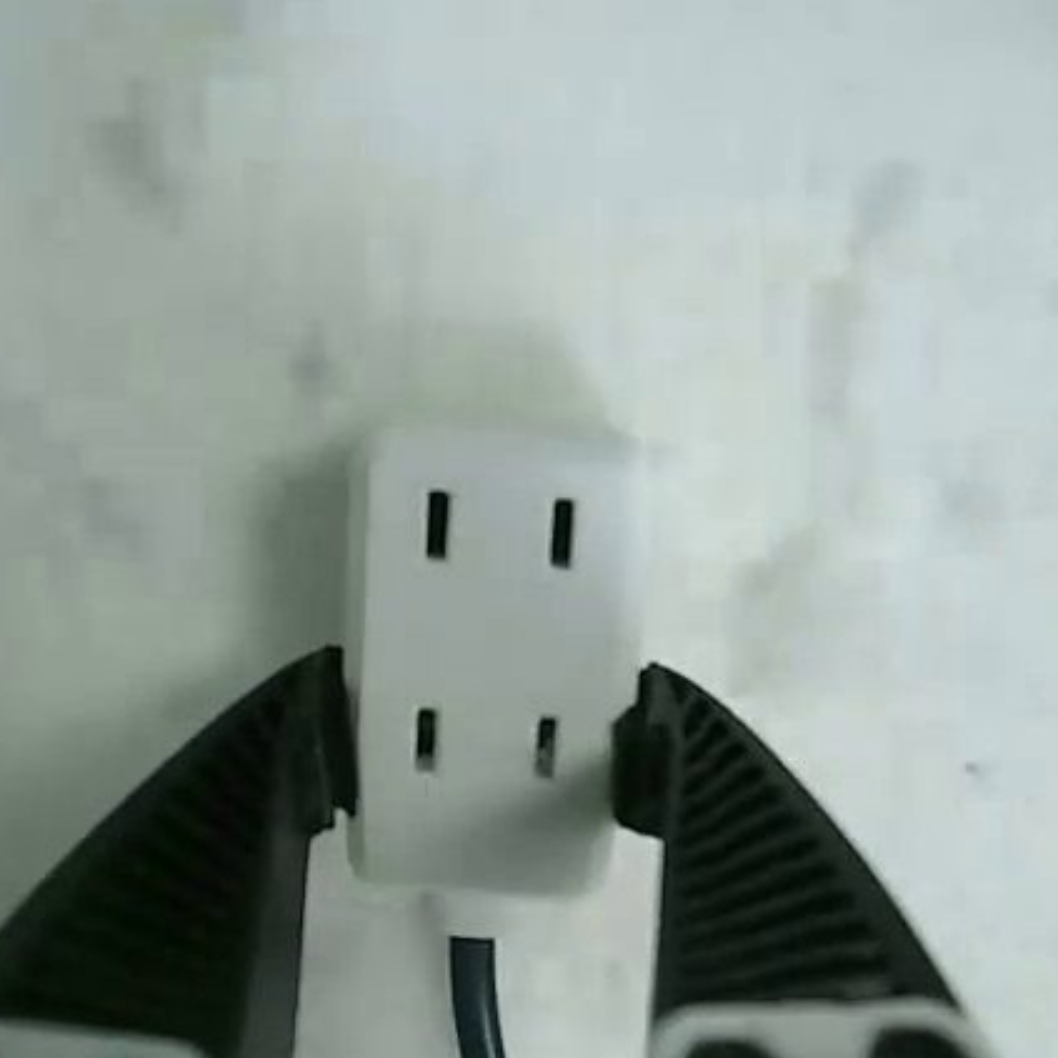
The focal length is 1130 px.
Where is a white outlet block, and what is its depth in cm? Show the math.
Position in the image: (493, 636)
Edges: (490, 430), (503, 895)
Size in the image = √((503 − 490)² + (895 − 430)²) = 465 px
Physical size ≈ 5.3 cm
Distance = focal length × physical size ÷ size in the image = 1130 × 5.3 ÷ 465 = 12.9 cm
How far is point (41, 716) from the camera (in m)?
0.165
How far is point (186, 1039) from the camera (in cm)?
7.9
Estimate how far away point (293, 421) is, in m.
0.153
